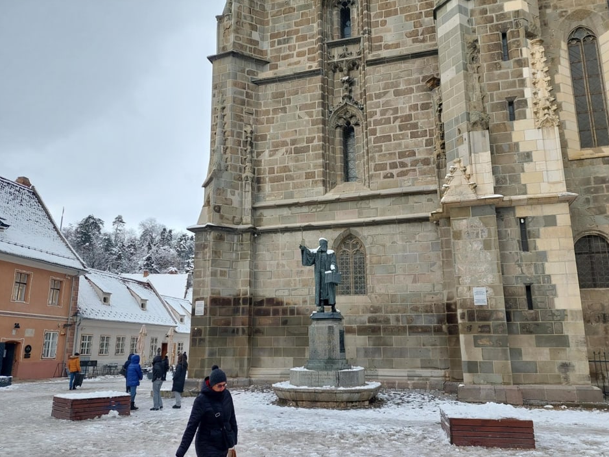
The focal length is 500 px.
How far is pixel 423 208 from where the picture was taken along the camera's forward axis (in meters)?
15.0

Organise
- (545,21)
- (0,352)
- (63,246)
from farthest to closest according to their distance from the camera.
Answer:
1. (63,246)
2. (0,352)
3. (545,21)

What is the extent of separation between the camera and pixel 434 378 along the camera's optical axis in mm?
13781

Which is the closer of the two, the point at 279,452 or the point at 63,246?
the point at 279,452

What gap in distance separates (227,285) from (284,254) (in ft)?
6.76

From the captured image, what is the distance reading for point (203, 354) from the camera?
48.1ft

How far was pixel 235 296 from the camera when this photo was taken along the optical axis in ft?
51.1

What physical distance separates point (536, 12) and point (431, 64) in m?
3.27

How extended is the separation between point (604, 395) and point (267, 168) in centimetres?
1152

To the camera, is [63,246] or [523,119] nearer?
[523,119]

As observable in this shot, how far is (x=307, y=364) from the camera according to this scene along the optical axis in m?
11.5

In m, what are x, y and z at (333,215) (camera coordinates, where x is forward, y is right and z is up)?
(15.90, 0.93, 0.40)

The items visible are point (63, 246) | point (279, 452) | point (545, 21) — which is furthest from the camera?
point (63, 246)

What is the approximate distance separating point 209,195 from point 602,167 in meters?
11.4

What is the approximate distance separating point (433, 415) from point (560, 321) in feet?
12.9

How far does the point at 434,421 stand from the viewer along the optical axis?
9.14 metres

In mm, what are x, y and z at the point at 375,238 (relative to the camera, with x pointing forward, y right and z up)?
(15271, 2168, -308)

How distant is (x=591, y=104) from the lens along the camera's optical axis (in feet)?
46.9

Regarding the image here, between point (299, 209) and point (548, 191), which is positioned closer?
point (548, 191)

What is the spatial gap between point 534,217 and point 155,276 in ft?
156

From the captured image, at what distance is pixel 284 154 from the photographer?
1682cm

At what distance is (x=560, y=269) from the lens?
11.6 meters

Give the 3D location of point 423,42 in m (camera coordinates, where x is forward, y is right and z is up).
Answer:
(16.16, 3.85, 6.02)
